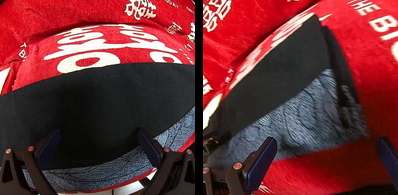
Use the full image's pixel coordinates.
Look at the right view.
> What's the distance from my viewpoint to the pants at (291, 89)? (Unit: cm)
14.0 centimetres.
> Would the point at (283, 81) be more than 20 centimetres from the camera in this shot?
No.
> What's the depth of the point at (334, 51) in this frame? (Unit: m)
0.143 metres.
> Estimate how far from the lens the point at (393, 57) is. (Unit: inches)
4.0 inches.
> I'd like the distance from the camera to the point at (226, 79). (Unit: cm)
59.8 centimetres.
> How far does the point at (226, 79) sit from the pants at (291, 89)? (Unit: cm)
59.9 centimetres.
